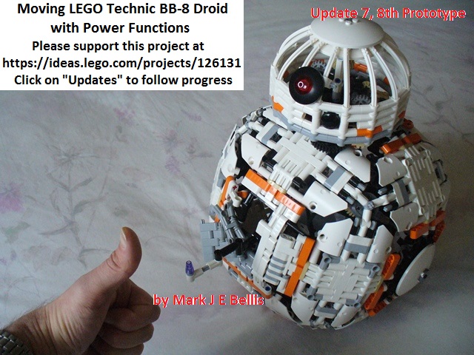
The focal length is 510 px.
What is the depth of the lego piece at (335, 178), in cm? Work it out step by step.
Endpoints: (342, 167), (326, 186)
Real span ≈ 2.3 cm
Apparent span = √((342 - 326)² + (186 - 167)²) = 25 px
Distance = focal length × real span / apparent span = 510 × 2.3 / 25 = 46.9 cm
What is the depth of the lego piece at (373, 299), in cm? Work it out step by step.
Endpoints: (382, 284), (366, 310)
Real span ≈ 3.1 cm
Apparent span = √((382 - 366)² + (310 - 284)²) = 31 px
Distance = focal length × real span / apparent span = 510 × 3.1 / 31 = 51.0 cm
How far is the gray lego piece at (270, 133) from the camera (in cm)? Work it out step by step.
Endpoints: (278, 125), (262, 143)
Real span ≈ 2.3 cm
Apparent span = √((278 - 262)² + (143 - 125)²) = 24 px
Distance = focal length × real span / apparent span = 510 × 2.3 / 24 = 48.9 cm
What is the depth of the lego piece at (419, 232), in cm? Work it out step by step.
Endpoints: (409, 236), (428, 224)
Real span ≈ 2.2 cm
Apparent span = √((428 - 409)² + (236 - 224)²) = 22 px
Distance = focal length × real span / apparent span = 510 × 2.2 / 22 = 51.0 cm
